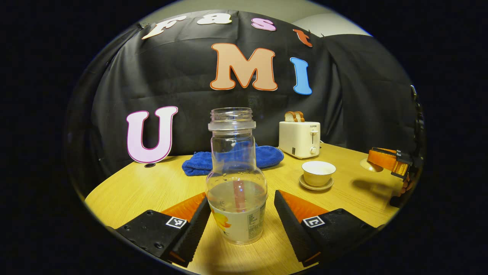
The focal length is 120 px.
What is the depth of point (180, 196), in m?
0.232
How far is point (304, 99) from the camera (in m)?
0.637
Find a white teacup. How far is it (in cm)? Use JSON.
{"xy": [319, 170], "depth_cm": 27.1}
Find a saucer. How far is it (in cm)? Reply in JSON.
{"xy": [328, 185], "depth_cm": 22.0}
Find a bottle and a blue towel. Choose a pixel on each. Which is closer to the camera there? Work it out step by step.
Bottle: at (236, 192), depth ≈ 9.2 cm
Blue towel: at (197, 166), depth ≈ 35.6 cm
Depths: 9.2 < 35.6
Answer: bottle
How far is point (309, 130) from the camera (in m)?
0.437
